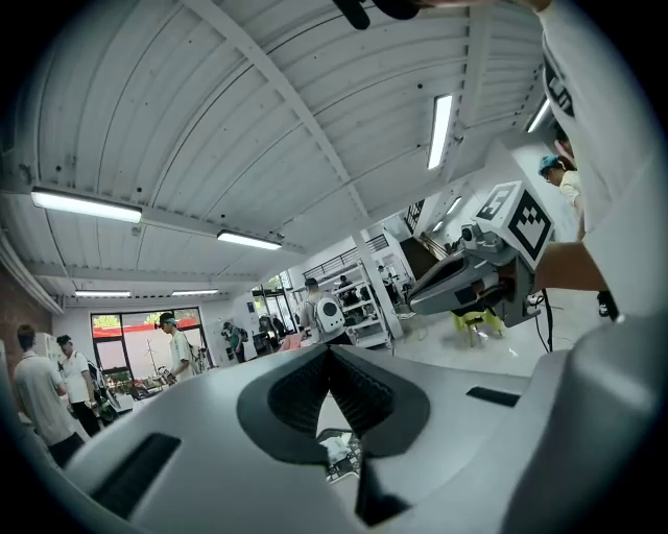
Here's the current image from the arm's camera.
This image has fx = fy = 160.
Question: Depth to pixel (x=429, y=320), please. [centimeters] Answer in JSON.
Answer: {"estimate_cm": 306.7}

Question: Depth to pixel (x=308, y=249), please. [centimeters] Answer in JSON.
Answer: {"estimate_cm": 411.7}

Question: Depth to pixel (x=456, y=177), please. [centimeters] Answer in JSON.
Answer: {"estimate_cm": 289.9}

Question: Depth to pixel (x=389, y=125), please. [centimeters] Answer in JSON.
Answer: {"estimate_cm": 145.6}

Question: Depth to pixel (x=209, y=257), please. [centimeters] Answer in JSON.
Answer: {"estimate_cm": 273.1}

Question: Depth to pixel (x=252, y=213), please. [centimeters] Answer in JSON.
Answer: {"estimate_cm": 218.3}

